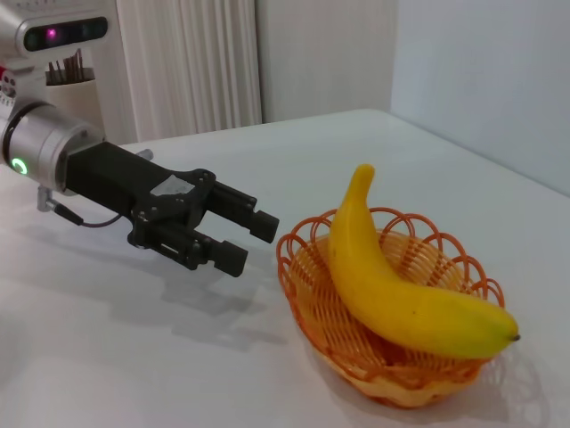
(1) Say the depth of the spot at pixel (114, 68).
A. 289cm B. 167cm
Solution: B
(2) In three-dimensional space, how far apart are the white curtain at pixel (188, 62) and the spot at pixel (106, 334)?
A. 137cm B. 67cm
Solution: A
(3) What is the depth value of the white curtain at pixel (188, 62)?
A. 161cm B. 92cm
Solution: A
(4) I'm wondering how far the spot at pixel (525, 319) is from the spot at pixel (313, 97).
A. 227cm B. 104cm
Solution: B
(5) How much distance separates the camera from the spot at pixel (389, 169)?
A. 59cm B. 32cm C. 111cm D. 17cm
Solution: A
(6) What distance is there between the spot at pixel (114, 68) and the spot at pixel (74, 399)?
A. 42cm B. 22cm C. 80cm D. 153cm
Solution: D
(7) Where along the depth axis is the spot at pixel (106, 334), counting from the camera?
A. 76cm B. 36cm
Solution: B
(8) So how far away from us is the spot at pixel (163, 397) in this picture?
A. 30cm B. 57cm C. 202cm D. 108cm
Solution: A
